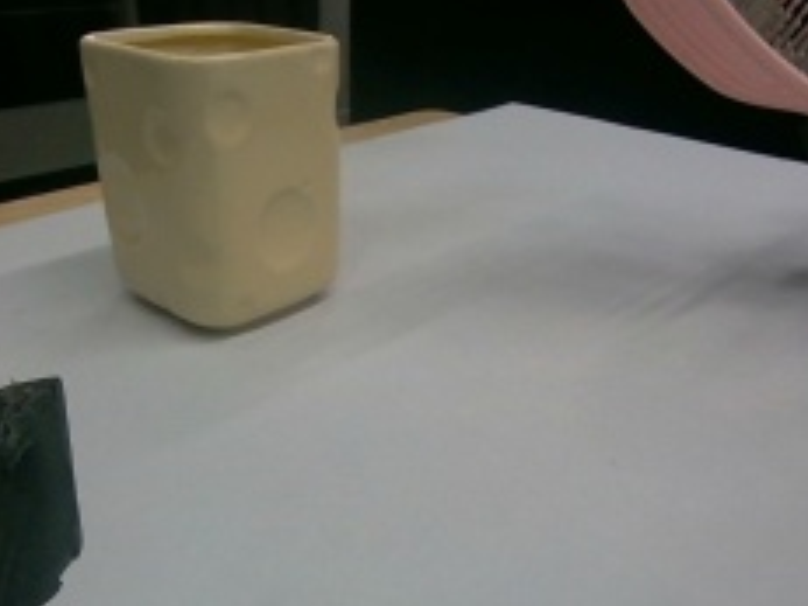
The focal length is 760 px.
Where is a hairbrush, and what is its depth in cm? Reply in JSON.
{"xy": [785, 68], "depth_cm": 30.4}
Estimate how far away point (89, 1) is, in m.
1.613
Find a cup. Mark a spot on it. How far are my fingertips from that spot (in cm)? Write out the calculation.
Where the fingertips would meet: at (446, 426), depth ≈ 11.2 cm
Cup: at (218, 173), depth ≈ 27.8 cm
Ahead = object depth − fingertip depth = 27.8 − 11.2 = 16.6 cm
Right of the fingertips ≈ -6.8 cm
Down from the fingertips ≈ -8.3 cm
Total distance = √(ahead² + right² + down²) = √(16.6² + (-6.8)² + (-8.3)²) = 19.8 cm
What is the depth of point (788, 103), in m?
0.312
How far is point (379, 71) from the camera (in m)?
1.591
